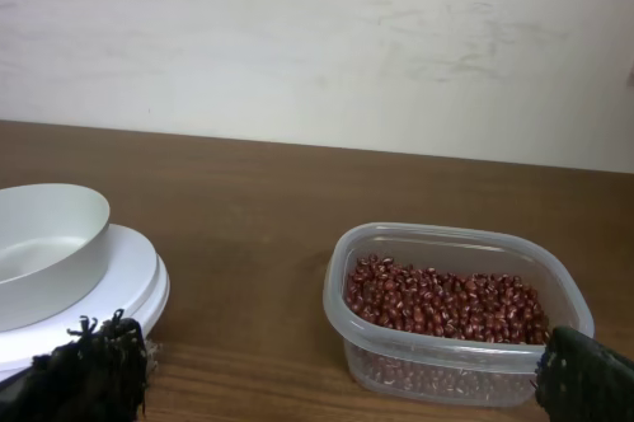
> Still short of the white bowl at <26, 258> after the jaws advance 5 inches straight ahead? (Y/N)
Y
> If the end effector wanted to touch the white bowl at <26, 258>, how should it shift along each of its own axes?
24.2 centimeters to the left, 10.1 centimeters down, 18.4 centimeters forward
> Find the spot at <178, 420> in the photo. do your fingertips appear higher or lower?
higher
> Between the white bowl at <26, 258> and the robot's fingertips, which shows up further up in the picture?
the white bowl at <26, 258>
